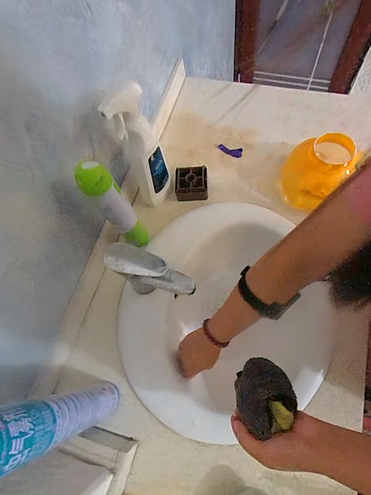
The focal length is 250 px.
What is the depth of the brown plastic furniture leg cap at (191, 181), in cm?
61.8
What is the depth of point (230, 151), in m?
0.668
